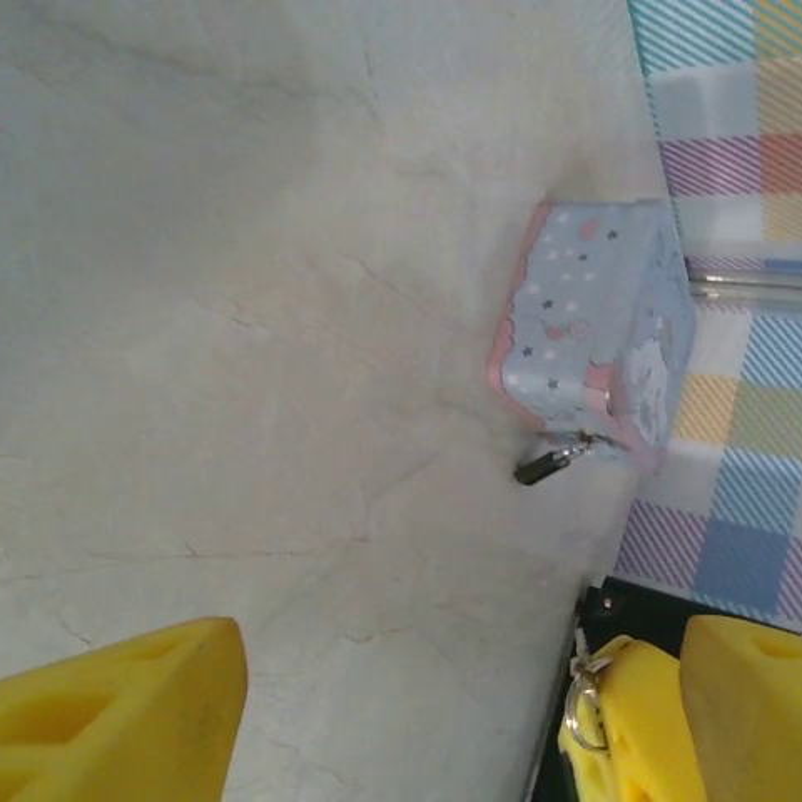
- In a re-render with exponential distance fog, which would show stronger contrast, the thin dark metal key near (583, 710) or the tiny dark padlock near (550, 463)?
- The thin dark metal key.
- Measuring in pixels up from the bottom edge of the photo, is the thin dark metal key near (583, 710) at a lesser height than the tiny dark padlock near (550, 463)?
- Yes.
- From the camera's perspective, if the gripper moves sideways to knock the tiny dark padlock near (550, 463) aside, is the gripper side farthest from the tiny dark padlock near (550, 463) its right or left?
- Left.
